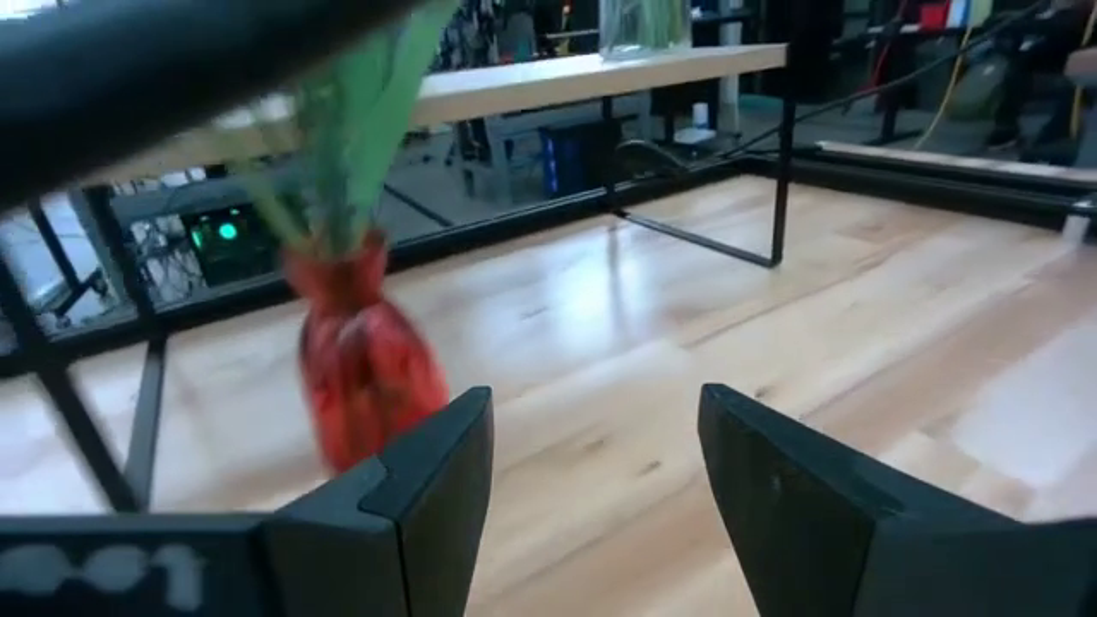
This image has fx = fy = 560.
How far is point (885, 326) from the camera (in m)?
0.32
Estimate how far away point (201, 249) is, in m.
2.52
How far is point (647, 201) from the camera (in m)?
0.59
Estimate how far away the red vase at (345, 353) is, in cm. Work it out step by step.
Physical span: about 4.2 cm
Edge pixels: (300, 365), (420, 335)
Span in the image = sqrt((420 - 300)^2 + (365 - 335)^2) = 124 px
Depth = focal length * physical span / span in the image = 560 * 4.2 / 124 = 19.0 cm
